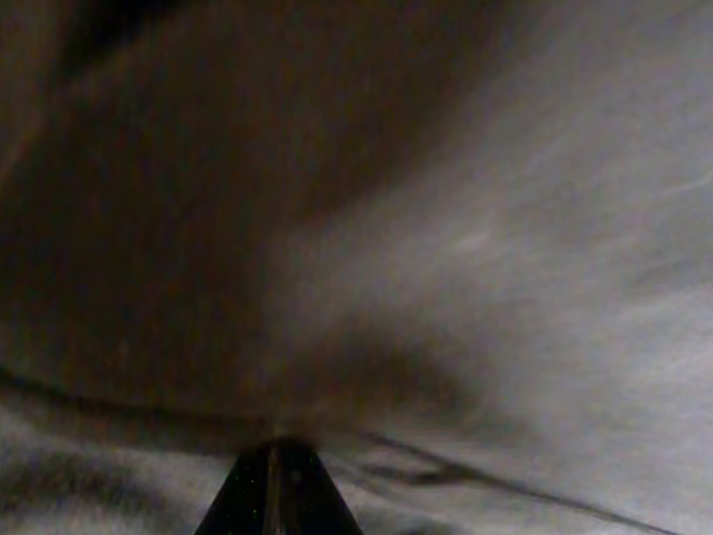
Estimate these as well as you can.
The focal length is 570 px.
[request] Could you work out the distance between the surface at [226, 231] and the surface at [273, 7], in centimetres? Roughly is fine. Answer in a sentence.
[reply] In the real scene, the surface at [226, 231] and the surface at [273, 7] are separated by 3 centimetres, point to point.
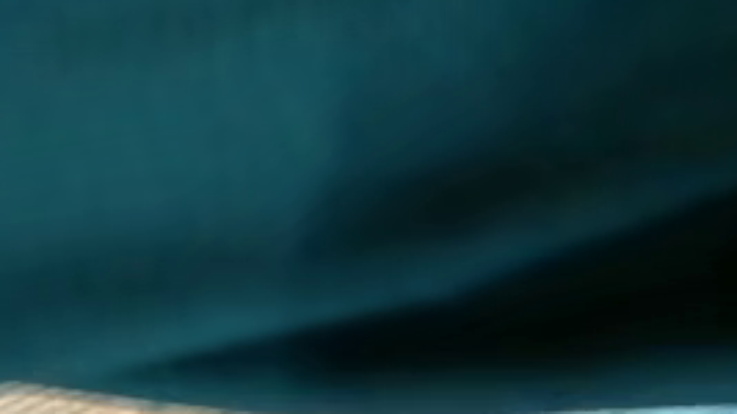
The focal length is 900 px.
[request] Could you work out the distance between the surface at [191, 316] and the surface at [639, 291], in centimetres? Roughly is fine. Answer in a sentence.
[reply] In the real scene, the surface at [191, 316] and the surface at [639, 291] are separated by 10 centimetres, point to point.
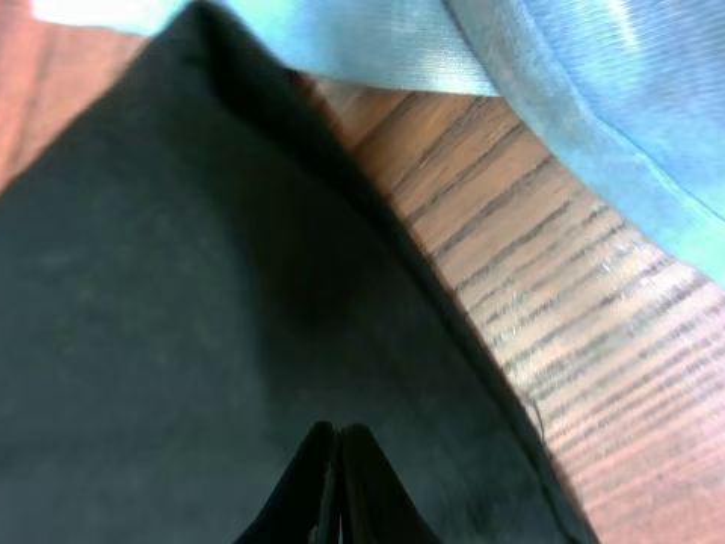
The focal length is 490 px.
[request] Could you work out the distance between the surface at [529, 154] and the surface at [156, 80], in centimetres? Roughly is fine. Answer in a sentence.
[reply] In the real scene, the surface at [529, 154] and the surface at [156, 80] are separated by 7 centimetres, point to point.
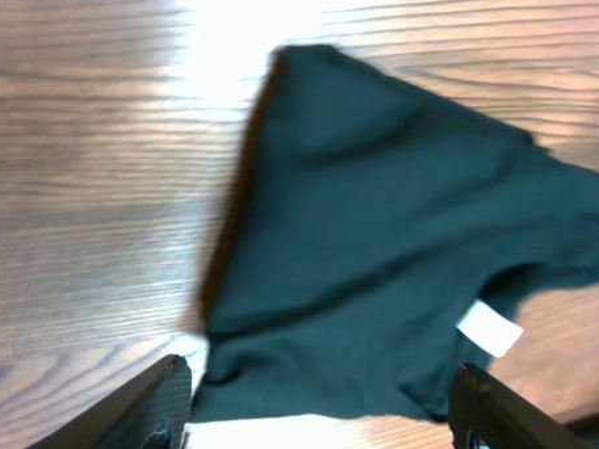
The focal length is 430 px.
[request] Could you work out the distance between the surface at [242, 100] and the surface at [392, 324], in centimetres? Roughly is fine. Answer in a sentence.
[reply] In the real scene, the surface at [242, 100] and the surface at [392, 324] are separated by 16 centimetres, point to point.
